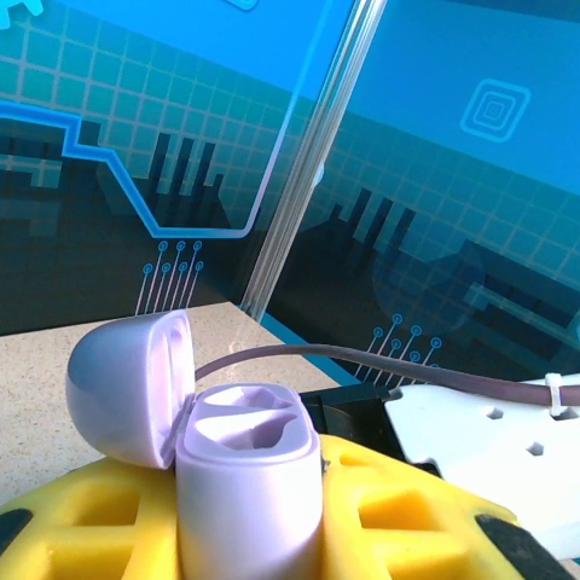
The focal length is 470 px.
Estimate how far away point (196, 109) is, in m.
0.658
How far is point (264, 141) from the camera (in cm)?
78.5
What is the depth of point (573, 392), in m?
0.167
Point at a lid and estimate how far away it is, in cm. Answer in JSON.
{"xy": [131, 367], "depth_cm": 6.3}
